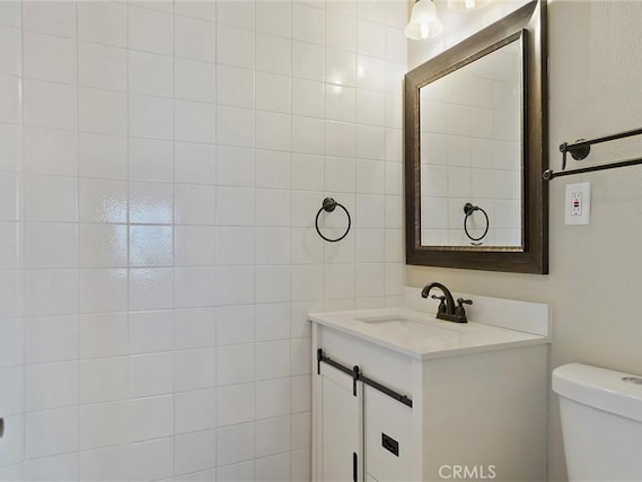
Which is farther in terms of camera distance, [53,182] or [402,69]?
[402,69]

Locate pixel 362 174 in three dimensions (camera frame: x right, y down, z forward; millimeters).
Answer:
(178, -283, 1910)

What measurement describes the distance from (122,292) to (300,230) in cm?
68

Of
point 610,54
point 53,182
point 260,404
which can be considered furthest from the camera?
point 260,404

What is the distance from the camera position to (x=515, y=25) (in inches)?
58.4

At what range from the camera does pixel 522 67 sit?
1.46m

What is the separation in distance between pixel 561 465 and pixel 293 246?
114cm

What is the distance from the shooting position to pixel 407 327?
5.46 feet

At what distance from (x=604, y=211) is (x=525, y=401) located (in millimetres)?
597

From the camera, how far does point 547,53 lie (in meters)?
1.40

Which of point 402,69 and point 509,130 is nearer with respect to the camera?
point 509,130

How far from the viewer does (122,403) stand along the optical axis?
1.53 metres

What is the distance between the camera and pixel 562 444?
4.39 feet

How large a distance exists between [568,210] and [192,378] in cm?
137

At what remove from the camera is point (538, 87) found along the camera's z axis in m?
1.40

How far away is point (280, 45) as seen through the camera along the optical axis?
177 centimetres

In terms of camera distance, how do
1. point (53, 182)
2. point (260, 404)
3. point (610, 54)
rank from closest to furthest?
point (610, 54), point (53, 182), point (260, 404)

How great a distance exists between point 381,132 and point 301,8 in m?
0.59

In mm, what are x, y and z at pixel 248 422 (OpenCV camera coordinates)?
(-275, 692, 1713)

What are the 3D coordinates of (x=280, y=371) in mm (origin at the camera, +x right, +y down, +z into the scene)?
(-160, 515, 1769)

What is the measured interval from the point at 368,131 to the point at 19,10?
1.28 m

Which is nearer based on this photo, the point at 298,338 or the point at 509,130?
the point at 509,130

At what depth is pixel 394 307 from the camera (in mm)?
1982
